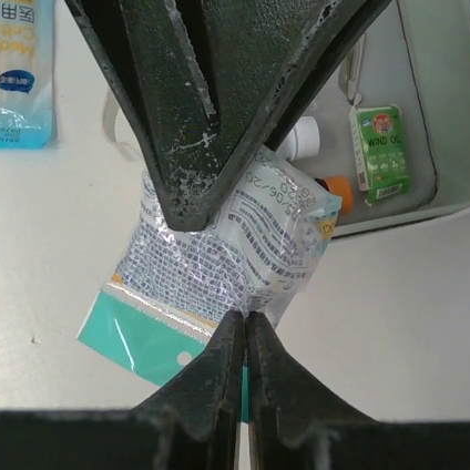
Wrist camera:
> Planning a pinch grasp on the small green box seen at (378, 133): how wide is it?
3.7 cm
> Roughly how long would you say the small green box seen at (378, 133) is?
6.5 cm
